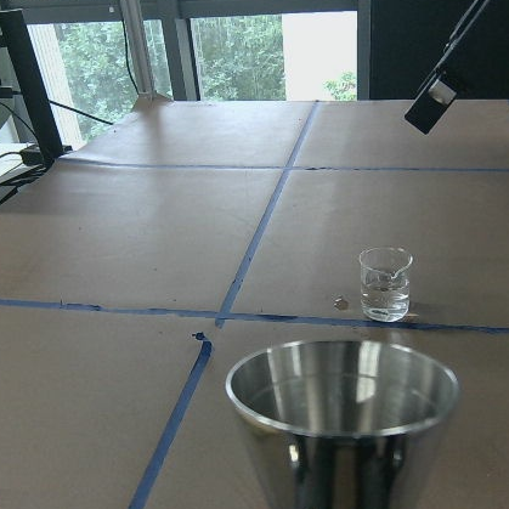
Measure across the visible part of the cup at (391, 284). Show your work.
Real size ≈ 4.4 cm
Edge pixels: (361, 284), (408, 284)
Size in pixels = 408 − 361 = 47 px
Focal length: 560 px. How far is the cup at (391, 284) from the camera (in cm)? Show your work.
Depth = focal length × real size ÷ size in pixels = 560 × 4.4 ÷ 47 = 52.4 cm
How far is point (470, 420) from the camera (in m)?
0.432
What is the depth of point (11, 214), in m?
0.797
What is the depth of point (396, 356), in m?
0.261
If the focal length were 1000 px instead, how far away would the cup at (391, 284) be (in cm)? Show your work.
Depth = focal length × real size ÷ size in pixels = 1000 × 4.4 ÷ 47 = 93.6 cm
